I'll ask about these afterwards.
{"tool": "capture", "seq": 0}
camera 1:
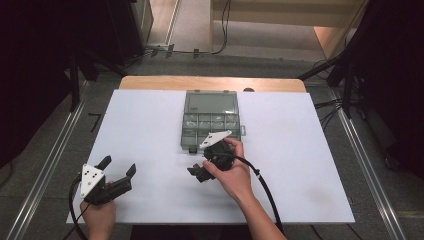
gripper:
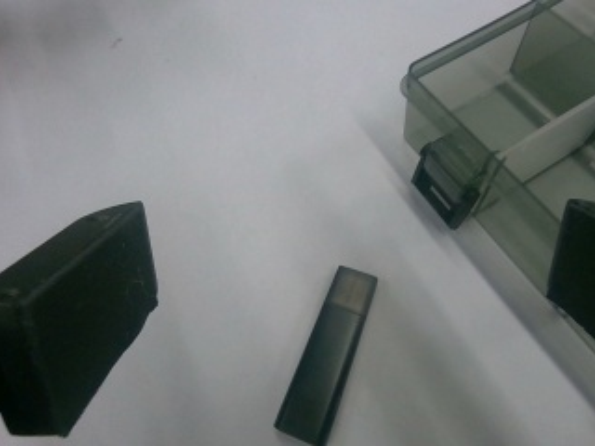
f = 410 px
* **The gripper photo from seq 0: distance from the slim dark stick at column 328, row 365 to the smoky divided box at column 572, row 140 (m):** 0.127
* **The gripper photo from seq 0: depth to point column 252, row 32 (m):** 0.228
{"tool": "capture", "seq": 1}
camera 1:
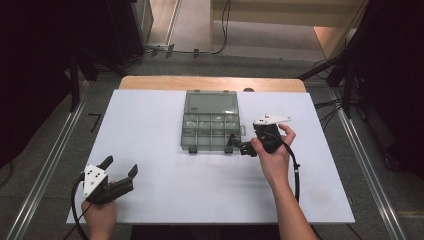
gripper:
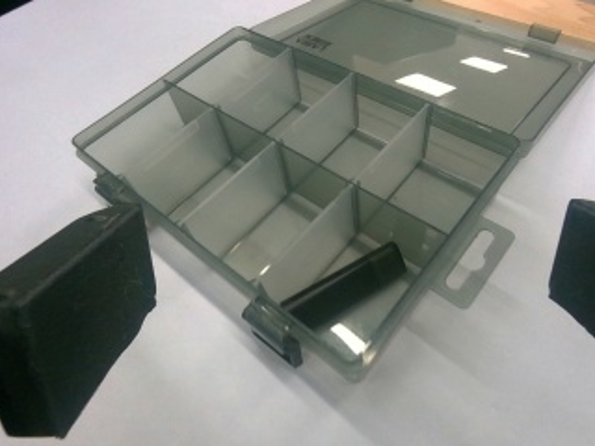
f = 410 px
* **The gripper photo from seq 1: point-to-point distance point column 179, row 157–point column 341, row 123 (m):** 0.094
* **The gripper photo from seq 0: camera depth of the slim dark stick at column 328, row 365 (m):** 0.138
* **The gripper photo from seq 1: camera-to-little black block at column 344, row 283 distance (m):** 0.181
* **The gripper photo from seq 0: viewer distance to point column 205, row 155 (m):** 0.195
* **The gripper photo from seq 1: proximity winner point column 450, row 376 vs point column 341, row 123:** point column 450, row 376
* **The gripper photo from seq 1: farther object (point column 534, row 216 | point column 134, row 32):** point column 134, row 32
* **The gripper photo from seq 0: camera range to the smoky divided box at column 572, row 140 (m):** 0.150
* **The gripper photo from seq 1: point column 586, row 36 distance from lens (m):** 0.299
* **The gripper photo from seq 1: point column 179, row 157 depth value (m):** 0.224
